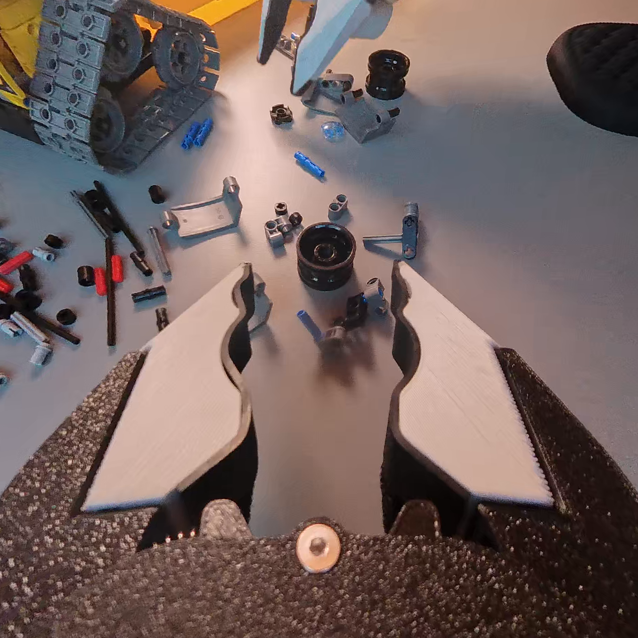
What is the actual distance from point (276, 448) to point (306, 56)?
22.0 cm

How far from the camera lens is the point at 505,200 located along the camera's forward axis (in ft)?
0.770

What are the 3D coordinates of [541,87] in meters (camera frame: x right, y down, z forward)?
(0.177, -0.184, 0.291)

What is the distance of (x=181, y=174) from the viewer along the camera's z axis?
239 millimetres

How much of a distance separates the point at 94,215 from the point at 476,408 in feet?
0.729

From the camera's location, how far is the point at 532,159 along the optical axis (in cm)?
25.3

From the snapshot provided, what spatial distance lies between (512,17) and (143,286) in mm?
403

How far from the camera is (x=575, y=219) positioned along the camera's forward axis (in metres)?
0.228

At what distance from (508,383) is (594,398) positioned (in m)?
0.131

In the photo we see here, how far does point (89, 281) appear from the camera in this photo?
197 millimetres

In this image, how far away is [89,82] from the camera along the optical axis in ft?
0.634

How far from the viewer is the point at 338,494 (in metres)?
0.158

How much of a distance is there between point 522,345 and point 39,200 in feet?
0.924

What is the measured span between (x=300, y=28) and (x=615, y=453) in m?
0.377

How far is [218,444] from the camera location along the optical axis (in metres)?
0.071

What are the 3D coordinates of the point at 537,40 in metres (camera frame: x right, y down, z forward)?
(0.194, -0.246, 0.322)

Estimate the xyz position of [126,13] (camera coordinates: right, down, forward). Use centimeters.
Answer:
(-10.4, -16.6, 20.5)

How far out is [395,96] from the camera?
27.8 centimetres
